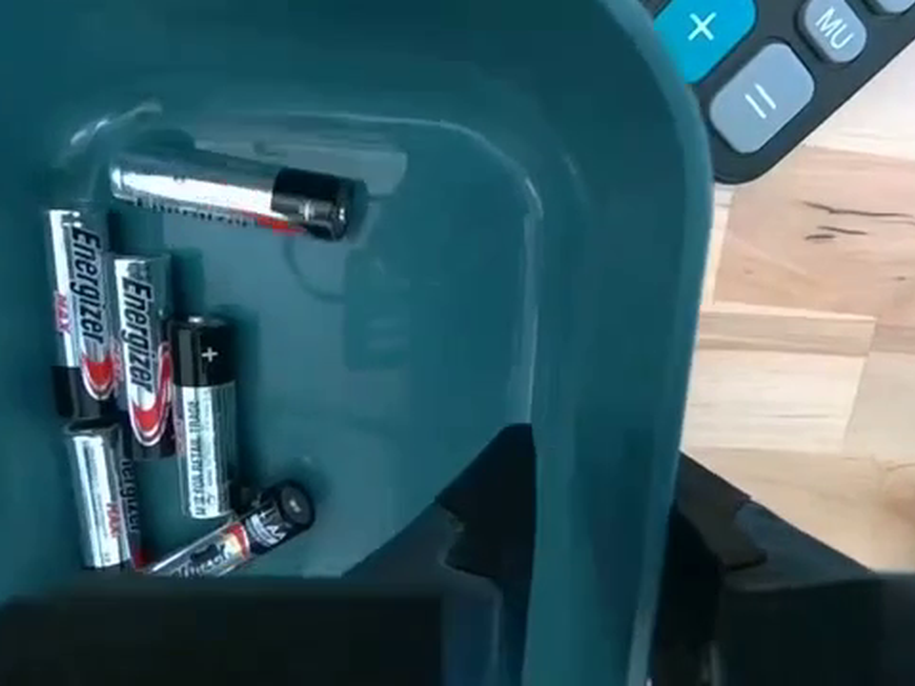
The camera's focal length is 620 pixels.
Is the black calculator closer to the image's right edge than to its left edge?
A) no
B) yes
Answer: B
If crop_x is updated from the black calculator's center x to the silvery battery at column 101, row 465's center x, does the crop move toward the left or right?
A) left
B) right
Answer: A
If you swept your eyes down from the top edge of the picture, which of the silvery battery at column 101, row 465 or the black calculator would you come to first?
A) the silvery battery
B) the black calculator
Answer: B
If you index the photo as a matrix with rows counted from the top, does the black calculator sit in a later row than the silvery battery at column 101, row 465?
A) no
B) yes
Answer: A
